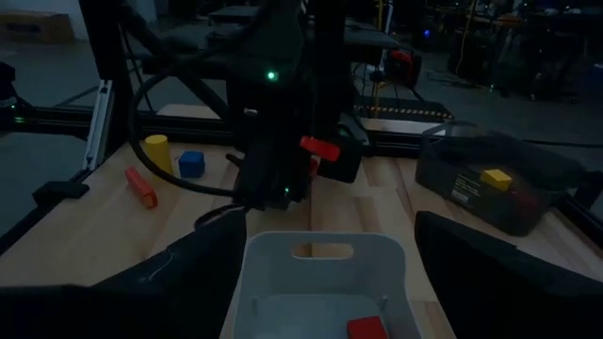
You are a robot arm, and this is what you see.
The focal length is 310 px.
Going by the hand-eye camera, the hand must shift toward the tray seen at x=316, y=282 down.
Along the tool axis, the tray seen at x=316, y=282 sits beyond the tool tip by 5.8 inches.
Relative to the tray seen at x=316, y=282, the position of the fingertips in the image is higher.
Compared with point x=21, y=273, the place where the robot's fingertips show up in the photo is higher.
